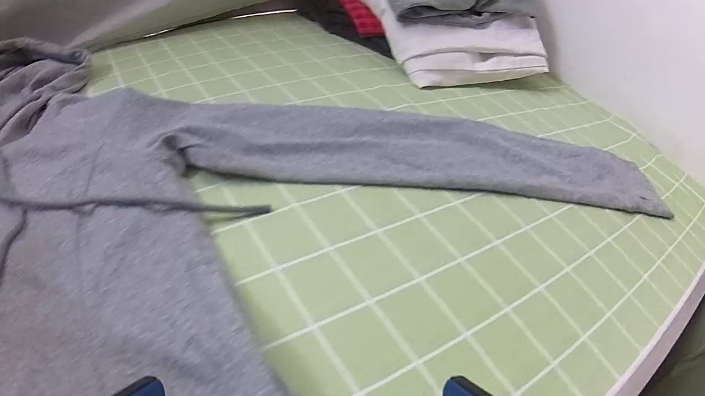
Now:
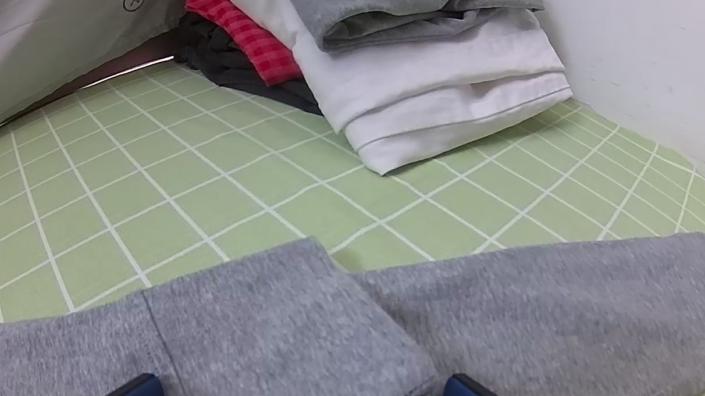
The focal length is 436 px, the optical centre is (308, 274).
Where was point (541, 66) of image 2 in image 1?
[527, 50]
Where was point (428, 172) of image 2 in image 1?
[446, 92]
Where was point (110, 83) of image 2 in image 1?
[253, 18]
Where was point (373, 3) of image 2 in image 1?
[428, 1]
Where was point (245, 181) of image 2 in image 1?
[349, 78]
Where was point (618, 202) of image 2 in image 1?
[559, 129]
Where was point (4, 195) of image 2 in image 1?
[198, 63]
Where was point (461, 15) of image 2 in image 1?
[480, 14]
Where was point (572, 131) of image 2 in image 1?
[548, 95]
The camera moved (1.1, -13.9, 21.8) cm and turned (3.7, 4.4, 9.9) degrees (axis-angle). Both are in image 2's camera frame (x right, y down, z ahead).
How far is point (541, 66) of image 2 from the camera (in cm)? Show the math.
Match in image 1: (527, 50)
Lens distortion: too large to triangulate
Depth ≈ 28.4 cm
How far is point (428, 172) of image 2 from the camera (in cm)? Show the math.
Match in image 1: (446, 92)
Lens distortion: too large to triangulate
Depth ≈ 26.1 cm
